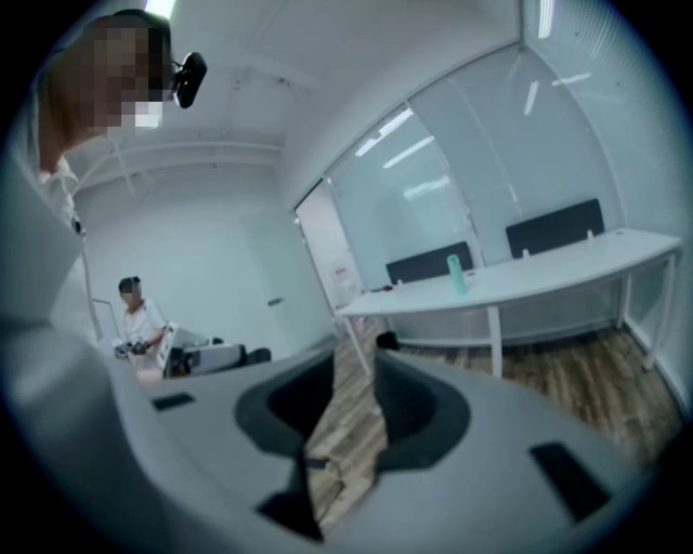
Let me know how far beyond the spot at <386, 144> the spot at <321, 184> sits along the viewing direction. In meters, please.
=> 0.84
If you measured from the camera, how much farther would the spot at <279, 152> be than the spot at <235, 332> (meters)?
=> 0.77
What's the 3D distance the spot at <383, 199> to the spot at <364, 143> (meters)?
=> 0.68
Distance from camera: which is greater, the spot at <426, 143> or the spot at <383, 199>?
=> spot at <383, 199>
